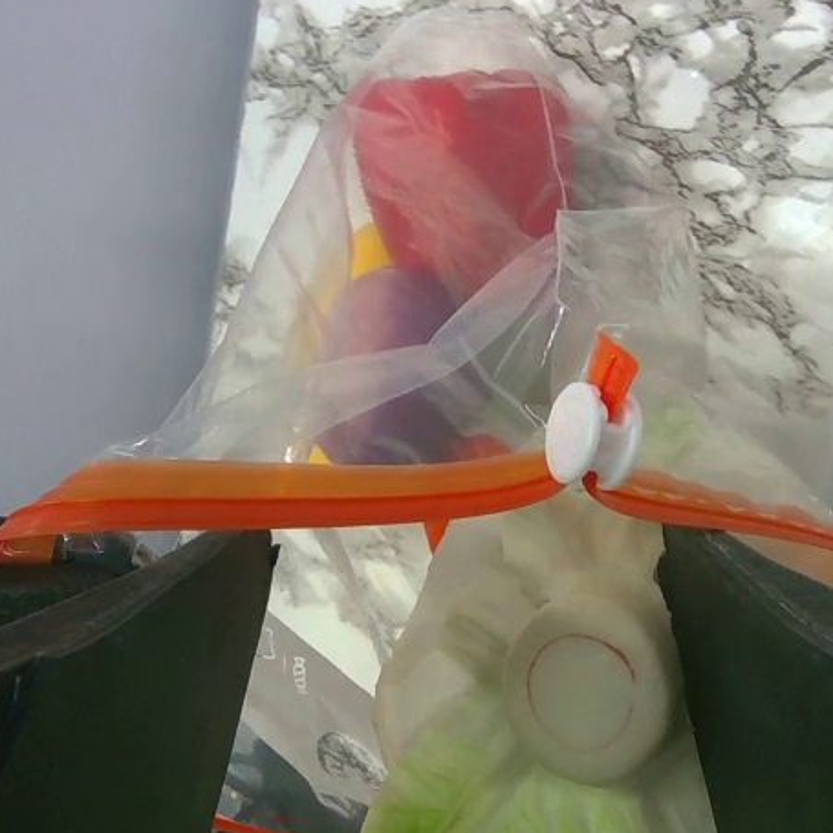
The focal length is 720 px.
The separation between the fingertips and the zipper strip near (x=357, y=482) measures 4 cm.
